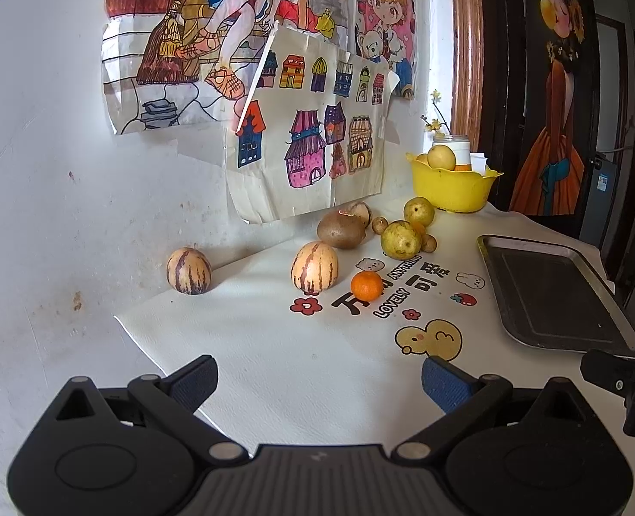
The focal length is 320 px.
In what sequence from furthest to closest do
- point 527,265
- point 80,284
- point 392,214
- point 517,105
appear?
point 517,105 → point 392,214 → point 527,265 → point 80,284

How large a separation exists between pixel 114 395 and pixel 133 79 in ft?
0.913

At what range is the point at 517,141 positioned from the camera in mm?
834

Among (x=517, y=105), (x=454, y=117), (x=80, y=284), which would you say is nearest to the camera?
(x=80, y=284)

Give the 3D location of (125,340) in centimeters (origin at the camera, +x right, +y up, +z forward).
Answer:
(-20.5, -8.4, 28.9)

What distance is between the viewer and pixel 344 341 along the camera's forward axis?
0.268m

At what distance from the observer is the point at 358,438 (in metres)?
0.180

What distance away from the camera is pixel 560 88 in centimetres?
80.8

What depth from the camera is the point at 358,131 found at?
51.8 centimetres

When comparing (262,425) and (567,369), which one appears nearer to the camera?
(262,425)

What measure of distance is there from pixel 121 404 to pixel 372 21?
2.069ft

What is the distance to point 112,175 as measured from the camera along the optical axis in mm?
249

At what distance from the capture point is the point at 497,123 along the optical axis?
0.779 m

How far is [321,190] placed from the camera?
477 millimetres

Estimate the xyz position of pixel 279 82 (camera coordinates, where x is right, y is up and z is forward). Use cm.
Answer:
(-4.7, 22.0, 35.5)

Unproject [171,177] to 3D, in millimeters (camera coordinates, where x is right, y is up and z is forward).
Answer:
(-150, 85, 302)

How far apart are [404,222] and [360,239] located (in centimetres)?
6.7

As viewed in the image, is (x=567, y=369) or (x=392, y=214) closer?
(x=567, y=369)

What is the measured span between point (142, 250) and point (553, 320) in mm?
461

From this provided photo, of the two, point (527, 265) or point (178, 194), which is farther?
point (527, 265)

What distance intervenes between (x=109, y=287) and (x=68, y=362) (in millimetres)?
96

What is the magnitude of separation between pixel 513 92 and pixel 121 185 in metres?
1.026

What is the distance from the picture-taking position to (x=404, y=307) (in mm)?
318
